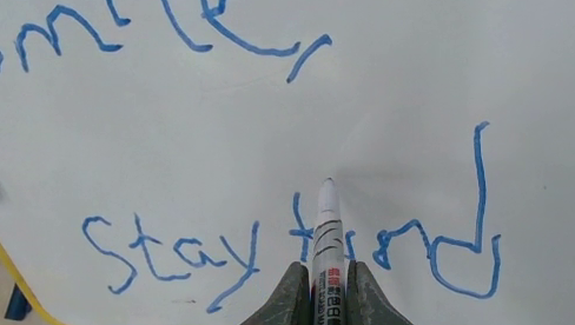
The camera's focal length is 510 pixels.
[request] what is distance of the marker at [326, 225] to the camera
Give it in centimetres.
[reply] 16.6
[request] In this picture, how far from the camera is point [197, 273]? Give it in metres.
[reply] 0.268
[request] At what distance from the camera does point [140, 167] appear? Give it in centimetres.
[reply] 24.2
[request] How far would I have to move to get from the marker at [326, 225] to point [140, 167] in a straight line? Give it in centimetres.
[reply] 11.1
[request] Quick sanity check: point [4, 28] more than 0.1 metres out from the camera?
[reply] Yes.
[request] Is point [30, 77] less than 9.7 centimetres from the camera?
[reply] No.
